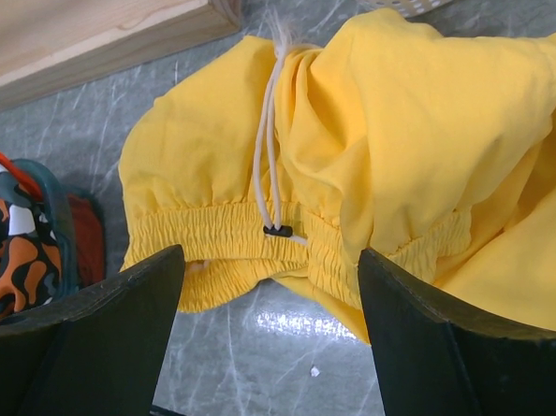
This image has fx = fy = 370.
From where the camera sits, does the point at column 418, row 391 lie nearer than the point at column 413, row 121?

Yes

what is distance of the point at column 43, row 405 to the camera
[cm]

6.7 cm

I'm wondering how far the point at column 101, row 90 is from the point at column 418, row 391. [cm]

52.1 cm

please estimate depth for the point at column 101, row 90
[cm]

48.5 cm

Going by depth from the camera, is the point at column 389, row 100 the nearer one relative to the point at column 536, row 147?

Yes

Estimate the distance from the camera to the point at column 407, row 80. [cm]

17.0 cm

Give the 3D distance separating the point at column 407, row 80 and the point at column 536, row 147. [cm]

11.5 cm

